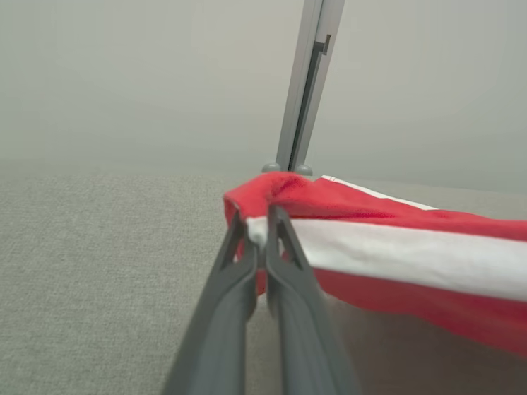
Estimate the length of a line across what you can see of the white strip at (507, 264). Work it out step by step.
Real size ≈ 1.7 cm
Opposite edges: (503, 298), (511, 240)
Size in pixels = √((511 - 503)² + (298 - 240)²) = 59 px
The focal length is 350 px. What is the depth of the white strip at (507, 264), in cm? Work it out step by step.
Distance = focal length × real size / size in pixels = 350 × 1.7 / 59 = 10.1 cm
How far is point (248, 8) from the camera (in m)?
0.568
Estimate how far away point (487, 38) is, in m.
0.630
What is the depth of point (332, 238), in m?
0.101
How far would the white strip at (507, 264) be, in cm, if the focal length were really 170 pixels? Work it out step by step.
Distance = focal length × real size / size in pixels = 170 × 1.7 / 59 = 4.9 cm
